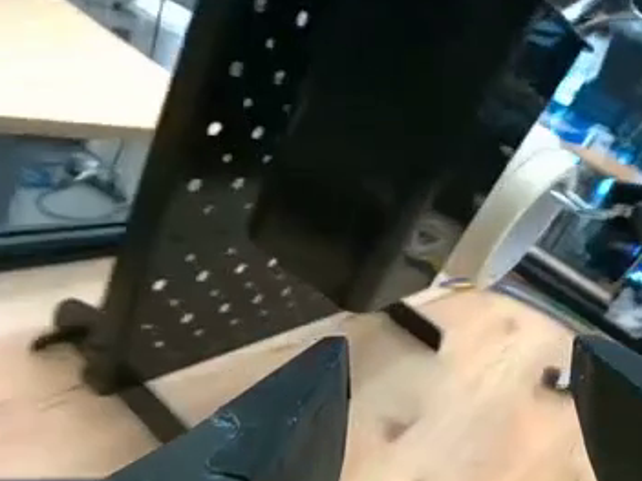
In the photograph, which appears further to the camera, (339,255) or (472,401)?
(472,401)

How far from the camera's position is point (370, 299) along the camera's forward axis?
242 mm

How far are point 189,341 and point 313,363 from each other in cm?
25.7

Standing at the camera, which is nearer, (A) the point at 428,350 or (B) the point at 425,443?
(B) the point at 425,443

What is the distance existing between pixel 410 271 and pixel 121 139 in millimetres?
892

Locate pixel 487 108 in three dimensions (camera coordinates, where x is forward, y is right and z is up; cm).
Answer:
(20.3, 5.8, 4.6)

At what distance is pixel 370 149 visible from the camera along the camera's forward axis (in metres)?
0.223

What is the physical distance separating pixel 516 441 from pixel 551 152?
221 millimetres

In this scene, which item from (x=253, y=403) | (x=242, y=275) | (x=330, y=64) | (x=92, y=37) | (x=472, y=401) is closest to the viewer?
(x=253, y=403)

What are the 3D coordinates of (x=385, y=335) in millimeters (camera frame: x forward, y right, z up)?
(497, 55, -81)

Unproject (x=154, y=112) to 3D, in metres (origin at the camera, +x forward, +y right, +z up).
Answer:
(1.142, -0.296, 0.231)

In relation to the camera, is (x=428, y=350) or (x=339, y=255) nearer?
(x=339, y=255)

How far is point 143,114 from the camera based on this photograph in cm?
111.0

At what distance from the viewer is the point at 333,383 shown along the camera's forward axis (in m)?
0.091

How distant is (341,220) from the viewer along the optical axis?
23.7cm

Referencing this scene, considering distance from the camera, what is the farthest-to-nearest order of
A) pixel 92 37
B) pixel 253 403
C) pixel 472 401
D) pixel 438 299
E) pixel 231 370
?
pixel 92 37, pixel 438 299, pixel 472 401, pixel 231 370, pixel 253 403

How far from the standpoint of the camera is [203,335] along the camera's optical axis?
0.345m

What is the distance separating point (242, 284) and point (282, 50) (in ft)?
0.456

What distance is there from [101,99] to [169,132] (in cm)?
92.1

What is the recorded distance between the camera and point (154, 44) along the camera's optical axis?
3.418 m

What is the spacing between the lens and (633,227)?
1.915ft

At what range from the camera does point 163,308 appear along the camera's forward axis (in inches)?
11.88

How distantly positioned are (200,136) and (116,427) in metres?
0.161
